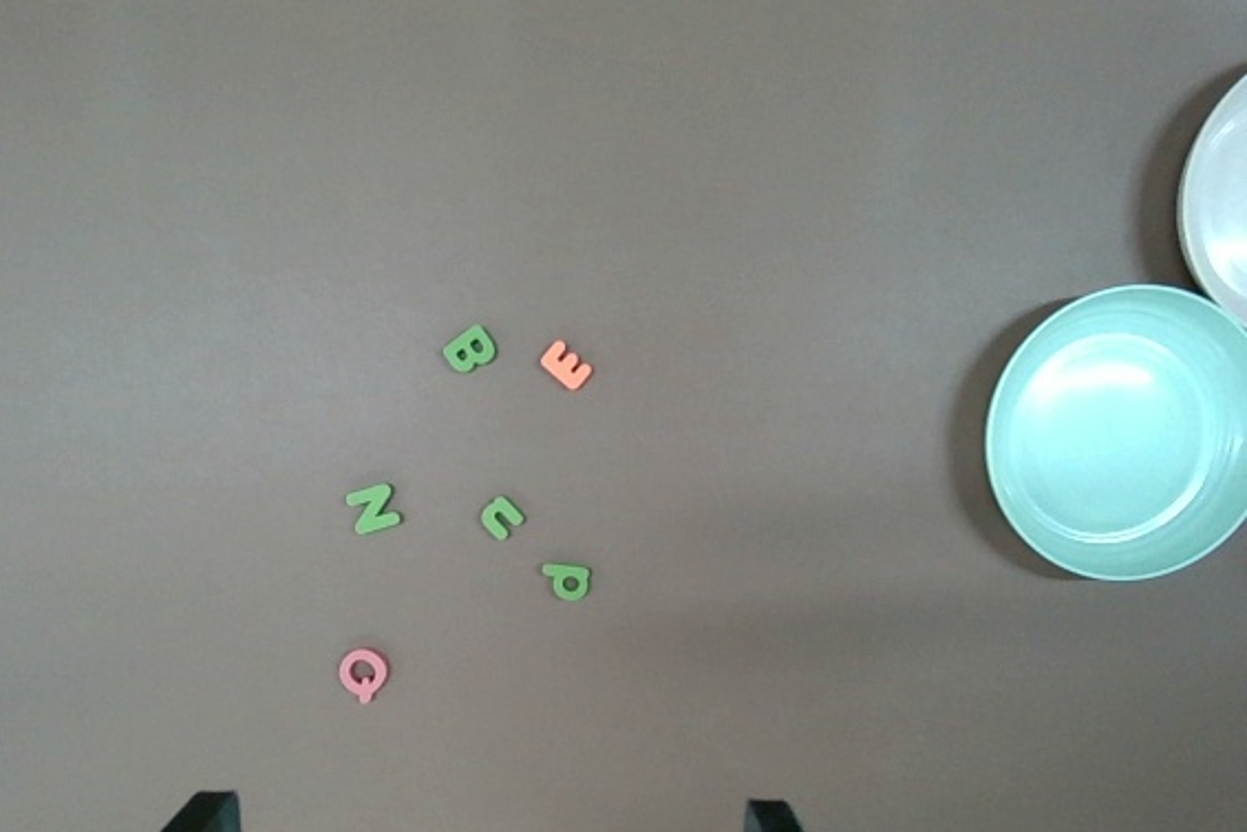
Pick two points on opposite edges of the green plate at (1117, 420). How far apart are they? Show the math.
Physical span ≈ 19.5 cm
Edges: (1116, 290), (1116, 579)
Apparent span = 579 − 290 = 289 px
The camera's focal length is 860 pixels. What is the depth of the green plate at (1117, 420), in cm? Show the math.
Distance from the camera = focal length × physical span / apparent span = 860 × 19.5 / 289 = 58.0 cm
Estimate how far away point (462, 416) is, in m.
0.592
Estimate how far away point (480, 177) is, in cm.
57.5
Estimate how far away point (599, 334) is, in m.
0.587
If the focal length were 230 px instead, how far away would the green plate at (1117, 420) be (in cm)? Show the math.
Distance from the camera = focal length × physical span / apparent span = 230 × 19.5 / 289 = 15.5 cm
